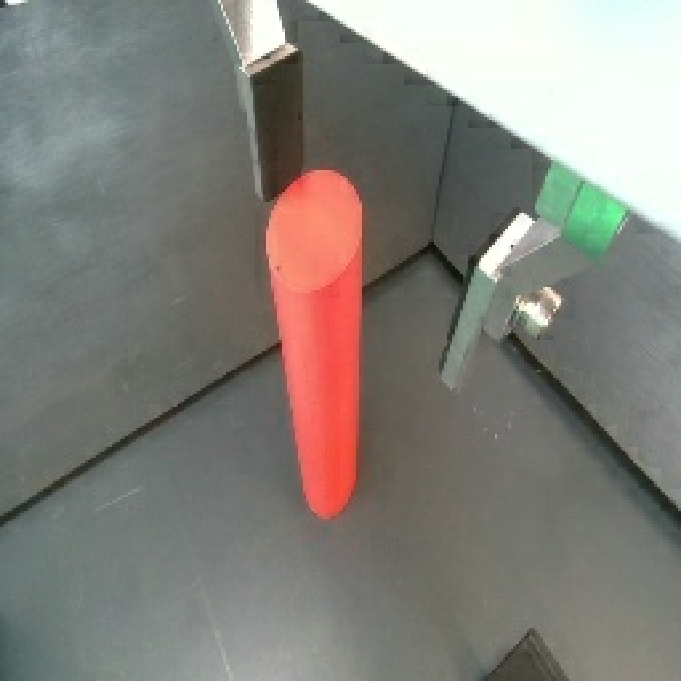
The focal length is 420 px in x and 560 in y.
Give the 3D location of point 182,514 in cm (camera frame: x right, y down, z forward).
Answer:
(-9.5, 8.1, 26.1)

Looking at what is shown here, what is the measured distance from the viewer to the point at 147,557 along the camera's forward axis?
24.9cm

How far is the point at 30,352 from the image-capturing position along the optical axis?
257 millimetres

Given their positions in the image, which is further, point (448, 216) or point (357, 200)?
point (448, 216)

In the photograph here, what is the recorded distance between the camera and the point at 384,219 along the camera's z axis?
0.341 m

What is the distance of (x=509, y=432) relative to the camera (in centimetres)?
28.1

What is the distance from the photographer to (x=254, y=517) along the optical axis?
10.21 inches

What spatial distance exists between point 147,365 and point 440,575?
0.212m

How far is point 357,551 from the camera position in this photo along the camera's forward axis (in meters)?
0.247

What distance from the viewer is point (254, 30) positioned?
117mm

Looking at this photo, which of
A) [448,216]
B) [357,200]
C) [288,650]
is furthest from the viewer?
[448,216]

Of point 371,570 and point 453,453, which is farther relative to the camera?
point 453,453

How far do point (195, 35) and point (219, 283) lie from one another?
12.6cm

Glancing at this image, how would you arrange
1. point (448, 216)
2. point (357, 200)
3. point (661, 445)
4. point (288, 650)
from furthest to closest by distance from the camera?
point (448, 216) → point (661, 445) → point (288, 650) → point (357, 200)

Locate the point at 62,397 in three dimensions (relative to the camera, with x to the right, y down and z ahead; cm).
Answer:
(-17.3, 2.6, 26.5)

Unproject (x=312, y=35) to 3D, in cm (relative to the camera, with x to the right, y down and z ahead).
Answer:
(-1.5, -17.2, 30.8)

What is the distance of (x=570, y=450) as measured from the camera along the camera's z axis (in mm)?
273

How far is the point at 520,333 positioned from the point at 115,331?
0.284 metres

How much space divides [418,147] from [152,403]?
257mm

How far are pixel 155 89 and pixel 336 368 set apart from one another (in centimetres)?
20.6

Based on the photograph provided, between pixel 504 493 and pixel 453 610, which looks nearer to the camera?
pixel 453 610

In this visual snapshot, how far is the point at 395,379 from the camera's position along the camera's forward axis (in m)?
0.305

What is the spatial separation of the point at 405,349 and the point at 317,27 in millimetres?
193
